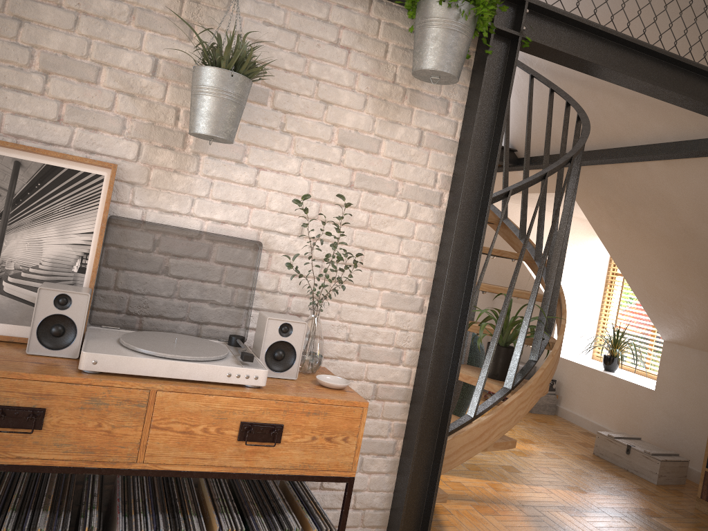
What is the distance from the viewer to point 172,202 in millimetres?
2062

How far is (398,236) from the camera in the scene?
237 cm

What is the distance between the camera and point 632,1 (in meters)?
3.42

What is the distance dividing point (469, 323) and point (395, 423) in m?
1.08

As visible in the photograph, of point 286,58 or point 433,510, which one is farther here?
point 433,510

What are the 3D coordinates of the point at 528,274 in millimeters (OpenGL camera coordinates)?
(1957, -389, -6868)

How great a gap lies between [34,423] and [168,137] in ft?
3.19

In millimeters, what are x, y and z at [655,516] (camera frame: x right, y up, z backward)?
(2024, -1865, -4118)

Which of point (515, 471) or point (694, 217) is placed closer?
point (694, 217)

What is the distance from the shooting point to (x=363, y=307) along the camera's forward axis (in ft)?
7.67

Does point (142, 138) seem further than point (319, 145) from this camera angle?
No

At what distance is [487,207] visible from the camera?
2.40 meters

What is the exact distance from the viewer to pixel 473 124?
7.76 feet

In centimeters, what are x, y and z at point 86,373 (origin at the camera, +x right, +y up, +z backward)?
(-71, -35, -161)

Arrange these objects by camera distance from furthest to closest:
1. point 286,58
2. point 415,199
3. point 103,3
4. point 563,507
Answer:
point 563,507, point 415,199, point 286,58, point 103,3

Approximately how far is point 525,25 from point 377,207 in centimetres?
97

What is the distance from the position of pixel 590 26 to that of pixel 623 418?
455cm

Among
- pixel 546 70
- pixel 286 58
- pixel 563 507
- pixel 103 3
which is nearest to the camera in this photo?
pixel 103 3

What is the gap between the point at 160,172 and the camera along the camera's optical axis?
2.04m

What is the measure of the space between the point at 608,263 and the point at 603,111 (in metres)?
3.48

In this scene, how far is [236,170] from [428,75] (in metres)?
0.76

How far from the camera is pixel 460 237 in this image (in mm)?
2424

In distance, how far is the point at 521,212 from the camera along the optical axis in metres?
4.13
